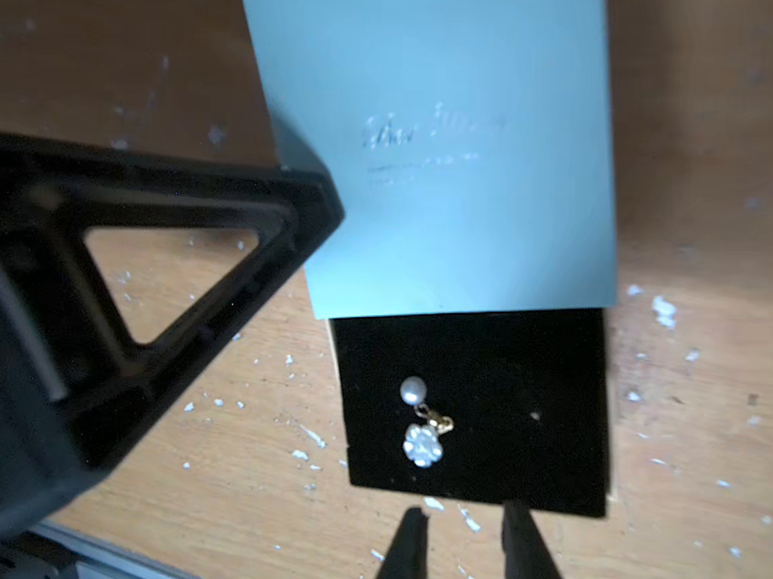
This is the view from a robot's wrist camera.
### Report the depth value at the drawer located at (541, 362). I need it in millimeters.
128 mm

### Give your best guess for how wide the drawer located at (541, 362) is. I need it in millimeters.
58 mm

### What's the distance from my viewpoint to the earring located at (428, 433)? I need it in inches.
5.6 in

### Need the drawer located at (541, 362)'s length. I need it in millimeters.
83 mm

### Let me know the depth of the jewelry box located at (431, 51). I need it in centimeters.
11.1 cm

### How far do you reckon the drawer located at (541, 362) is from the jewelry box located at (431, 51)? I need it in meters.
0.082 m

